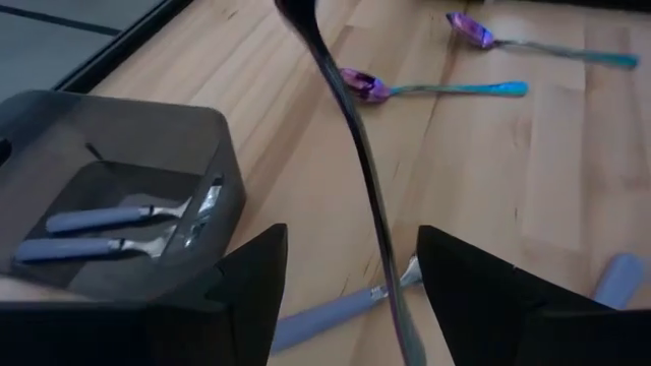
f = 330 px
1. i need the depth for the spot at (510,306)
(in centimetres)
6.2 centimetres
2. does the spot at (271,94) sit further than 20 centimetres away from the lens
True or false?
True
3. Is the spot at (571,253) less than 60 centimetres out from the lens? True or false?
True
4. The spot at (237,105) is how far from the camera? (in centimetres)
35.8 centimetres
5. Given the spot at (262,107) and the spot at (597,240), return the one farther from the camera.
The spot at (262,107)
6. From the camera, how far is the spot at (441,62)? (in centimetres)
37.4 centimetres
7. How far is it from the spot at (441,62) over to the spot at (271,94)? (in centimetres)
19.7 centimetres
